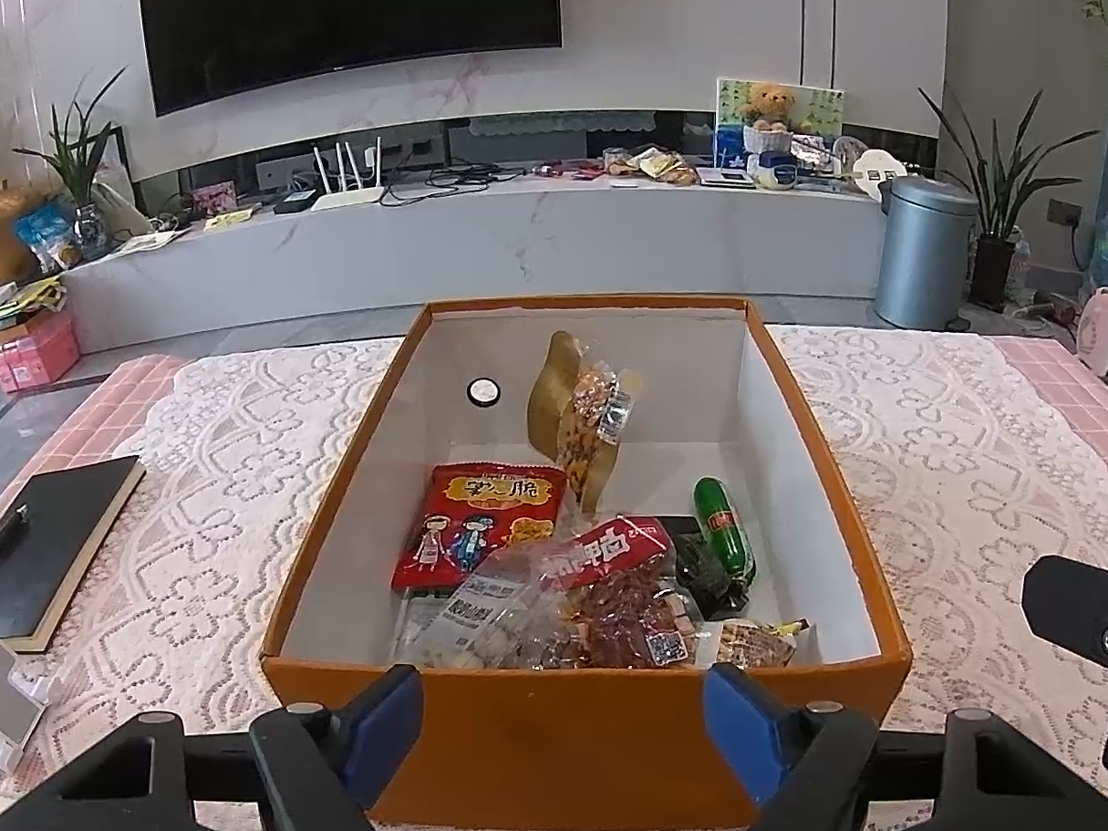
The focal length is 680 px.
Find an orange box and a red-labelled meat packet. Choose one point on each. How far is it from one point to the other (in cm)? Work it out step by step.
Orange box: pixel (525, 752), depth ≈ 21.6 cm
Red-labelled meat packet: pixel (480, 509), depth ≈ 38.0 cm
Gap across the image ≈ 8.9 cm
Depth gap = 38.0 − 21.6 = 16.4 cm
Straight-line distance = √(gap across the image² + depth gap²) = √(8.9² + 16.4²) = 18.7 cm
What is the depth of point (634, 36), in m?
1.52
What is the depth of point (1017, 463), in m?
0.45
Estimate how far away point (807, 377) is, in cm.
56.0
